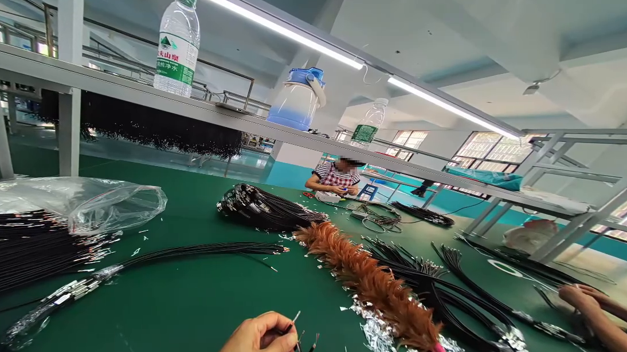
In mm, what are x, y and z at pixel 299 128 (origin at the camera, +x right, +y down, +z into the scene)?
(-41, -166, 478)

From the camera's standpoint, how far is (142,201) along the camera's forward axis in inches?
21.48

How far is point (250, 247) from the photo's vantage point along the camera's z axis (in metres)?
0.483

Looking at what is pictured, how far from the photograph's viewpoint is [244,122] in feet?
1.221

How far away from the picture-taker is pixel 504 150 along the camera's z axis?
8.126m

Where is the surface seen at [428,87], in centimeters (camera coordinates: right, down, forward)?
(61.0, -63.3, 107.8)

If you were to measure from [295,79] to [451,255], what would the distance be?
121.1 cm

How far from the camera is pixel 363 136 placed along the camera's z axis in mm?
515

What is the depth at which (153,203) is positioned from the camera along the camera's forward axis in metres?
0.566

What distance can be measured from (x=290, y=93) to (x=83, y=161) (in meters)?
1.037

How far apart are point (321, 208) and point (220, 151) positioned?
1.452m

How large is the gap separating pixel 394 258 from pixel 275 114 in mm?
792

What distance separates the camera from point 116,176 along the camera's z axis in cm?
81.9

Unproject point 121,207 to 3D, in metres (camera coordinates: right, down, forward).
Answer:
(-0.585, 0.127, 0.477)

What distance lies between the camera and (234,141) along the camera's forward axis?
1827 millimetres

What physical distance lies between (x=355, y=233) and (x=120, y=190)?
0.892 m

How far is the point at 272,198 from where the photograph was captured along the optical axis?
2.567 ft
